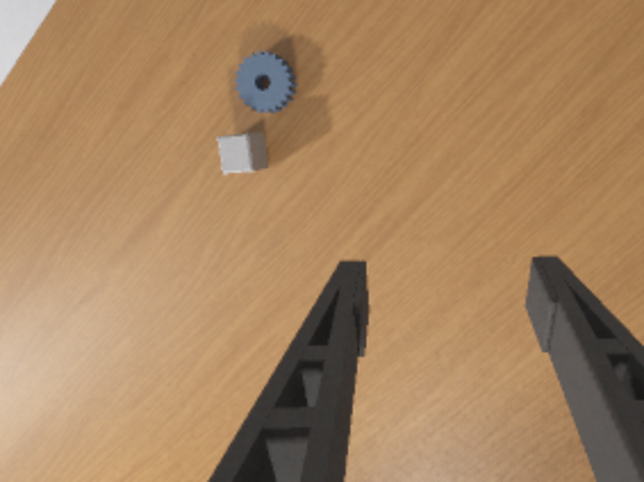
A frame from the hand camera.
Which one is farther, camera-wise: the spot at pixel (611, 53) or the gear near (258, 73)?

The gear near (258, 73) is further away.

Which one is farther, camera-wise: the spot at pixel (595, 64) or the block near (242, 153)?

The block near (242, 153) is further away.

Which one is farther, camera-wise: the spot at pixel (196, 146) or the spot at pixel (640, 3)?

The spot at pixel (196, 146) is further away.

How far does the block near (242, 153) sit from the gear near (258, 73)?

I'd say 2.1 in.

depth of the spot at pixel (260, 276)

The spot at pixel (260, 276) sits about 13.0 in away.

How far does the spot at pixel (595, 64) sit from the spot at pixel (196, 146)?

Estimated: 10.7 in.

